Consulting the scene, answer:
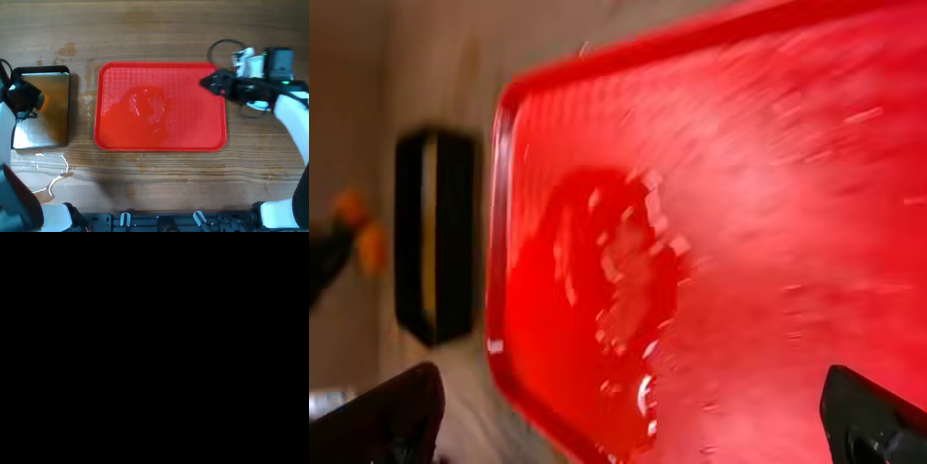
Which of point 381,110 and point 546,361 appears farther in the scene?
point 381,110

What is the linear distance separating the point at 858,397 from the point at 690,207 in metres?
0.172

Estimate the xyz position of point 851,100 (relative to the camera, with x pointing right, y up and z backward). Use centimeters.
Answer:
(10.1, 5.7, -17.6)

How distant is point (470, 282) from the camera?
19.66 inches

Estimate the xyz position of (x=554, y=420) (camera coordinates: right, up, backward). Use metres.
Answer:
(-0.053, -0.159, -0.353)

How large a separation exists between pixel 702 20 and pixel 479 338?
40.6cm

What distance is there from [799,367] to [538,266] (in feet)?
0.795

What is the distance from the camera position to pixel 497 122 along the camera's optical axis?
16.15 inches

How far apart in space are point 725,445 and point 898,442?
0.180 meters

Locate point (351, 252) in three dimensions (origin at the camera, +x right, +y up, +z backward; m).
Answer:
(-0.305, -0.023, -0.485)

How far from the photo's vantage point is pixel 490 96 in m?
0.455

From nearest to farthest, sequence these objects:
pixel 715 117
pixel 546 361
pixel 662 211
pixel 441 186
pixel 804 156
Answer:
pixel 804 156
pixel 715 117
pixel 662 211
pixel 546 361
pixel 441 186

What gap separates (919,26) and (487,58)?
16.35 inches

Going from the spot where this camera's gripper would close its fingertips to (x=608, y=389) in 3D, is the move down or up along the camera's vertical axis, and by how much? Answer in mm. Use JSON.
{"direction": "down", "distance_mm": 80}

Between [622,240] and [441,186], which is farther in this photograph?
[441,186]

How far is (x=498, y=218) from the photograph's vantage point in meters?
0.428

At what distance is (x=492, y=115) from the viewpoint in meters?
0.450

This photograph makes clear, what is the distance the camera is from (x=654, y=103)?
0.866 feet

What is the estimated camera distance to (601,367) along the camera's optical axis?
310 millimetres

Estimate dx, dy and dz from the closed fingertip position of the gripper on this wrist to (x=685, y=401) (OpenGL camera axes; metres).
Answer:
(0.038, -0.067, -0.154)

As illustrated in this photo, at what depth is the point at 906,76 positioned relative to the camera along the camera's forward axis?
16.0 centimetres

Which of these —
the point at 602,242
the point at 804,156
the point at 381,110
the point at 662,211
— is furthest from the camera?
the point at 381,110

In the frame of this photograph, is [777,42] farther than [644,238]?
No

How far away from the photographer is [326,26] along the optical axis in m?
0.811

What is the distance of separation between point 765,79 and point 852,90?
1.74 inches

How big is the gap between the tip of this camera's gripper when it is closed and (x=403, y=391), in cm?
4.6

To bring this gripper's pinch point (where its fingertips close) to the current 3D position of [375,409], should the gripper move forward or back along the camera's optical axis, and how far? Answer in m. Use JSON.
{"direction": "back", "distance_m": 0.022}
